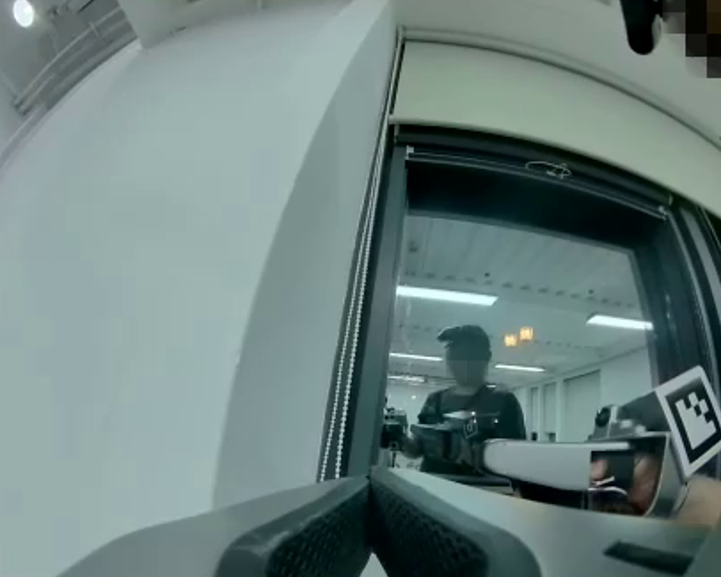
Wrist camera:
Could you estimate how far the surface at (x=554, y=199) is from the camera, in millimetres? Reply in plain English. From where the picture was taken, the surface at (x=554, y=199) is about 615 mm away.
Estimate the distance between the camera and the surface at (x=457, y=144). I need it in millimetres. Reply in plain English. In this image, the depth of the surface at (x=457, y=144) is roughly 605 mm.
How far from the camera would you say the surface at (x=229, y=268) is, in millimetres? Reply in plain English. The distance from the camera to the surface at (x=229, y=268) is 186 mm.
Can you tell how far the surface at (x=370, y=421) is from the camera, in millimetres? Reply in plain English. In camera coordinates, the surface at (x=370, y=421) has a depth of 361 mm.
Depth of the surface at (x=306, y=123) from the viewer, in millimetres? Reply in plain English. The estimated depth of the surface at (x=306, y=123) from the camera is 260 mm.
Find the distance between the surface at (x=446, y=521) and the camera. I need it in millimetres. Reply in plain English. The surface at (x=446, y=521) is at a depth of 54 mm.
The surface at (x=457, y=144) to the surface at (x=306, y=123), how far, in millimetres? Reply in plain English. In the real scene, the surface at (x=457, y=144) and the surface at (x=306, y=123) are separated by 479 mm, point to point.
